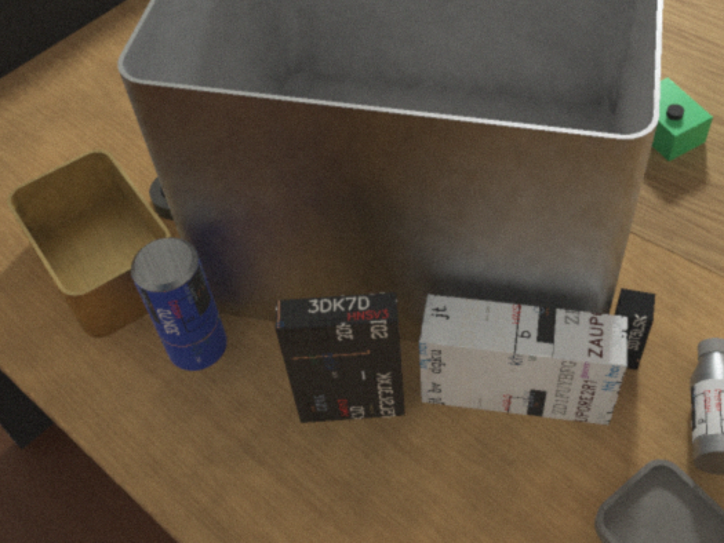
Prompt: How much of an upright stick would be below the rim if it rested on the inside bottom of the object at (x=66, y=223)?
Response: Approx. 7 centimetres

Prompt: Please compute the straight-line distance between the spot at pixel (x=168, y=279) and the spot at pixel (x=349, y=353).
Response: Approx. 15 centimetres

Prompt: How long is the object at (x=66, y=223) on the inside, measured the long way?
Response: Approx. 15 centimetres

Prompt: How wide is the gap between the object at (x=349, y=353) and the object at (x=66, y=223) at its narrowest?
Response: Approx. 16 centimetres

